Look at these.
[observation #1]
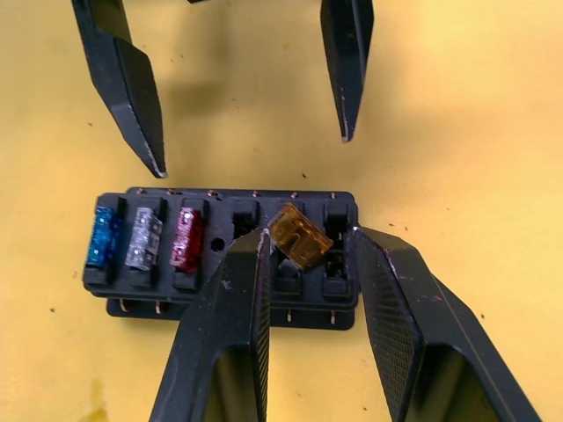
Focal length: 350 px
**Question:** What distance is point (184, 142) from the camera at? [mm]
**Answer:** 155 mm

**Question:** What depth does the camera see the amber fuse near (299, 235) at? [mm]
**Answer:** 111 mm

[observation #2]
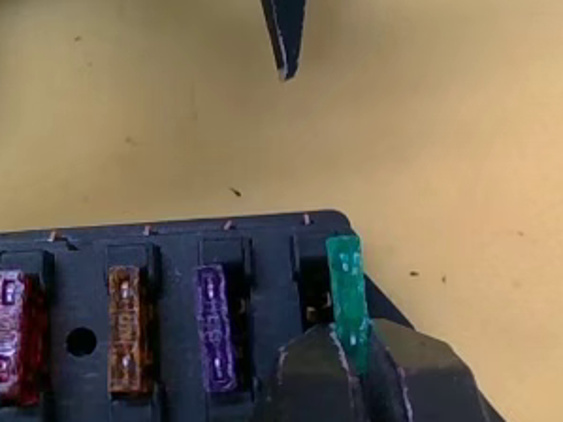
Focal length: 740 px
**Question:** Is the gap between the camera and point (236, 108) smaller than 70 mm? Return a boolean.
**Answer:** False

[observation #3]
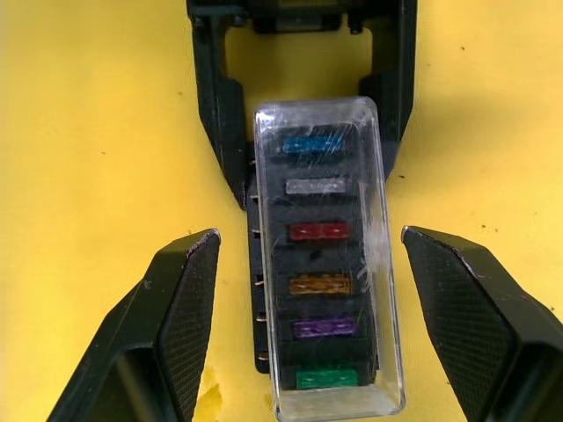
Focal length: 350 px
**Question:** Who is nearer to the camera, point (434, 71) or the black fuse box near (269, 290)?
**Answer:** The black fuse box near (269, 290)

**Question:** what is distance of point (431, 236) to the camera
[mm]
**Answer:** 92 mm

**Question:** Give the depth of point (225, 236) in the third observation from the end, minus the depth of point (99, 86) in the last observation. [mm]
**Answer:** -25 mm

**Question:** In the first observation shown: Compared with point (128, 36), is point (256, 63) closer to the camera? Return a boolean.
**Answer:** False

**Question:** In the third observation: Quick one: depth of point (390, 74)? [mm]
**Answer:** 121 mm

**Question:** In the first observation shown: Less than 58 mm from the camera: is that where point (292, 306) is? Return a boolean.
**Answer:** False

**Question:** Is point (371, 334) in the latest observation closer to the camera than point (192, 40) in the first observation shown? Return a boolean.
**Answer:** True

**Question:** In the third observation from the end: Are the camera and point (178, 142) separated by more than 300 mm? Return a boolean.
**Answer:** False

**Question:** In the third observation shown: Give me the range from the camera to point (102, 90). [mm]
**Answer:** 142 mm

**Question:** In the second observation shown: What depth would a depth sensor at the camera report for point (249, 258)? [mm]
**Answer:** 121 mm

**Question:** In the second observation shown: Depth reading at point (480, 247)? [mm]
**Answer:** 147 mm

